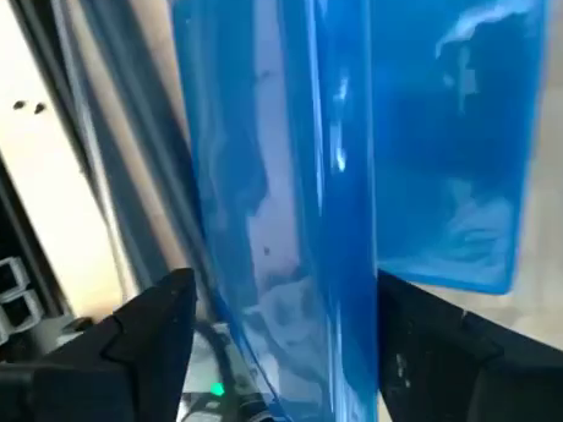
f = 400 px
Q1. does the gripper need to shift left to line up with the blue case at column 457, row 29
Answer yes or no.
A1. no

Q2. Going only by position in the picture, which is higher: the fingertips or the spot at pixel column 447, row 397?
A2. the fingertips

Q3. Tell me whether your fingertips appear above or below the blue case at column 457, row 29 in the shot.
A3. below

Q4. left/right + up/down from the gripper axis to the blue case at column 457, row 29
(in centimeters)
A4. 7.0 centimeters to the right, 6.7 centimeters up

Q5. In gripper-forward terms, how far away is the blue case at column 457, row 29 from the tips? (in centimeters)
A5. approximately 5.7 centimeters

